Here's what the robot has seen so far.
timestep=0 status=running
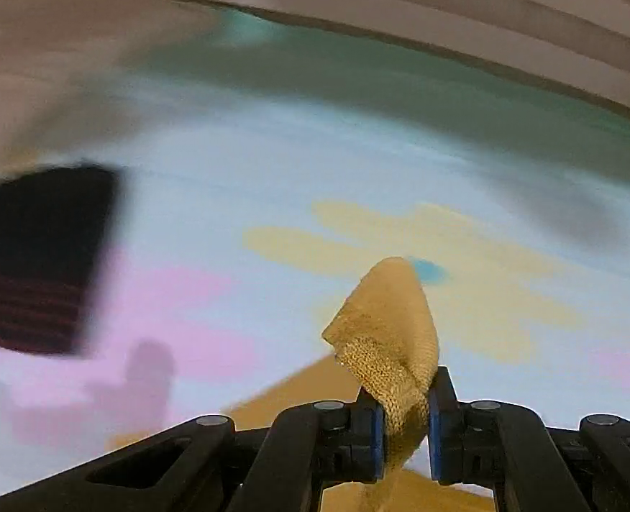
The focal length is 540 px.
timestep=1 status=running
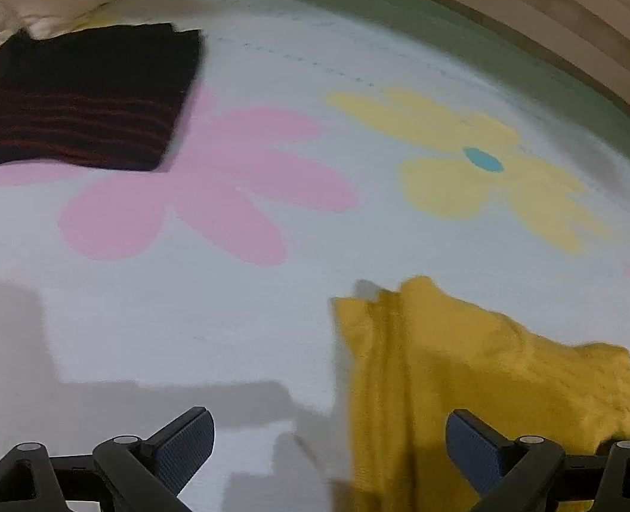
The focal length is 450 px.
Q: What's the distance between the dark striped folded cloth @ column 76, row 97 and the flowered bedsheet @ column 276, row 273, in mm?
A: Around 231mm.
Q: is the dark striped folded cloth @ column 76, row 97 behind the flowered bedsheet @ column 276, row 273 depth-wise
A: Yes.
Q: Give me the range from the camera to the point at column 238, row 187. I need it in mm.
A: I'd estimate 316mm.
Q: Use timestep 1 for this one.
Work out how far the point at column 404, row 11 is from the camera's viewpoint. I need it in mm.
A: The depth is 769mm.
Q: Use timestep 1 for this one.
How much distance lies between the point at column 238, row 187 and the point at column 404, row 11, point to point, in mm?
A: About 668mm apart.
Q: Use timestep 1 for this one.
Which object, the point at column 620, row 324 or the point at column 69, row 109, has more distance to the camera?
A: Probably the point at column 620, row 324.
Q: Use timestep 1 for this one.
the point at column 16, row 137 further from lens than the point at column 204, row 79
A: No.
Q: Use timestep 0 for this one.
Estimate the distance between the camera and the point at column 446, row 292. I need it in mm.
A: I'd estimate 533mm.
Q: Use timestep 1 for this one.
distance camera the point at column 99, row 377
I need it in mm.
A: It's 196mm away.
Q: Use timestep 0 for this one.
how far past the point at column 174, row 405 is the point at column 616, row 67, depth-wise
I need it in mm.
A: That's about 524mm.
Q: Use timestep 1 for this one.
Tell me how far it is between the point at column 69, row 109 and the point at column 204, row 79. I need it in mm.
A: Roughly 143mm.
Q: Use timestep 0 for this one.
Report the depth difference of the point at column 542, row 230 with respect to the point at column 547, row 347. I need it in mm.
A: 151mm behind.
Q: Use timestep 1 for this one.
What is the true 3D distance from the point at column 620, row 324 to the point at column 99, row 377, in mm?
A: It's about 430mm.
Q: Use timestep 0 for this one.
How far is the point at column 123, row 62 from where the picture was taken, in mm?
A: Maybe 803mm.
